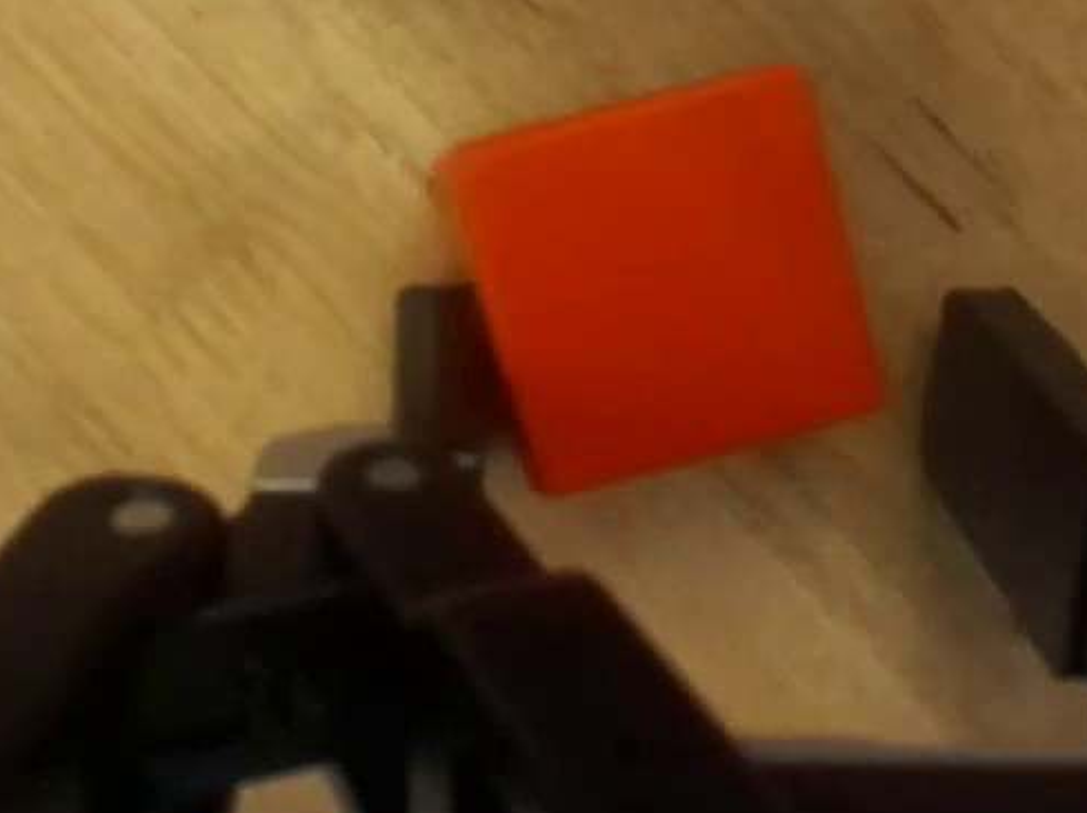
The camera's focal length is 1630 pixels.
What distance is the orange-red cube from the camera at in cm? Format: JSON
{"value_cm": 14.2}

Confirm or deny: the orange-red cube is wider than 2cm. Format: JSON
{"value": true}

